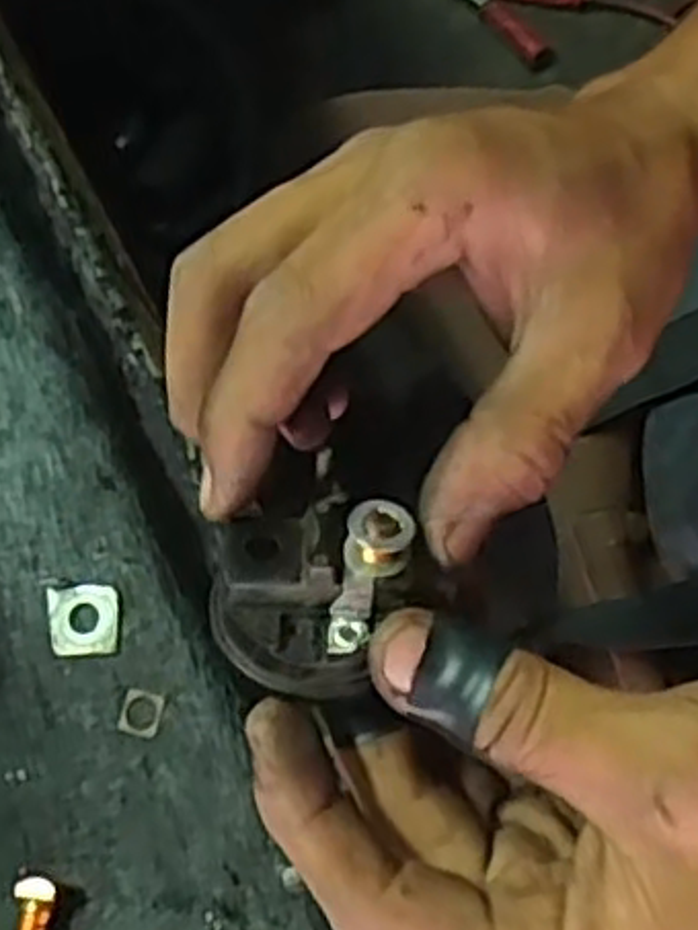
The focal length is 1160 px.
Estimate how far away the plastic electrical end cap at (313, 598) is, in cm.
25.3
